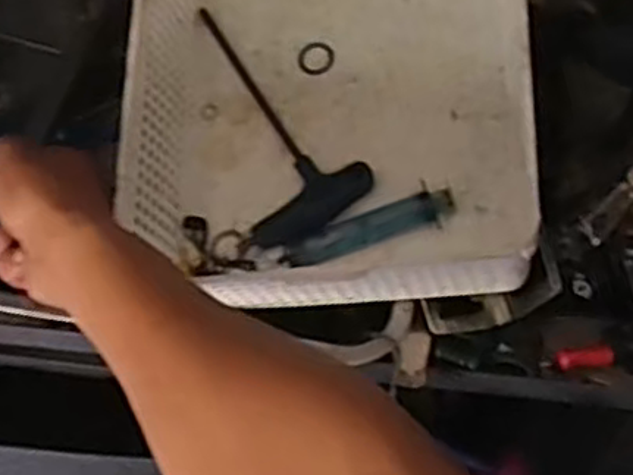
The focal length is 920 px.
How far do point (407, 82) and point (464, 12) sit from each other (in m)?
0.07

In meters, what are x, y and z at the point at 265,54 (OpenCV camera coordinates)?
(-0.037, -0.131, 0.661)

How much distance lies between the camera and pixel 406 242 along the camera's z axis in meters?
0.58

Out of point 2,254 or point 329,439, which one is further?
point 2,254

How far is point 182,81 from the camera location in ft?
2.17

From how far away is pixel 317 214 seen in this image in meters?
0.60

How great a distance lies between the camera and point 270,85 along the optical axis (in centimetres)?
65.2

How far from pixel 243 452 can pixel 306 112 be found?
0.33 metres

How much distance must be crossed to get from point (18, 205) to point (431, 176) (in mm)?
251

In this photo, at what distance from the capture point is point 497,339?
62.7cm

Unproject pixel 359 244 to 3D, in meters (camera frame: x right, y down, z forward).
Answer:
(0.027, 0.004, 0.579)

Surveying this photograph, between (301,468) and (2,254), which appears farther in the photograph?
(2,254)

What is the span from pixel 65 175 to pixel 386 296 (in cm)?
19.9

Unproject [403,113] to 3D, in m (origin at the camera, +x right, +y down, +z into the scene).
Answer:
(0.059, -0.084, 0.622)

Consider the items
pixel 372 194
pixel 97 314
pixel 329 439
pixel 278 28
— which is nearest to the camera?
pixel 329 439

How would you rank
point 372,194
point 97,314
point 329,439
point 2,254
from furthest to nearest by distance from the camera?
point 372,194 > point 2,254 > point 97,314 > point 329,439

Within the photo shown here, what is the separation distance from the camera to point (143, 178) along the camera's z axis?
58.1 cm

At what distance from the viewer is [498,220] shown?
1.917ft

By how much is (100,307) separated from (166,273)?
38 millimetres

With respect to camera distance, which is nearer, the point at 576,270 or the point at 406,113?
the point at 406,113

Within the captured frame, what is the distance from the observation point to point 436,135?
0.61 meters

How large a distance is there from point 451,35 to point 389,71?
0.05 meters

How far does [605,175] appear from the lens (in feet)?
2.19
